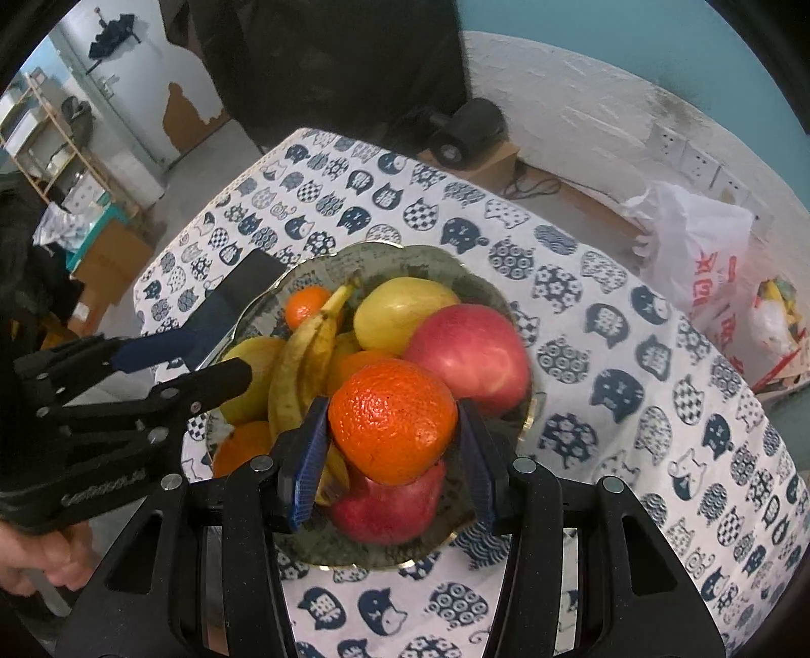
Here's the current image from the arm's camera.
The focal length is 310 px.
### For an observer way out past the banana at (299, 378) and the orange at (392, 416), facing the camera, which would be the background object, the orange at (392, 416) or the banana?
The orange.

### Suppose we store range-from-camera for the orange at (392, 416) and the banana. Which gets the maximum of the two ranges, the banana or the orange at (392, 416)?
The banana.

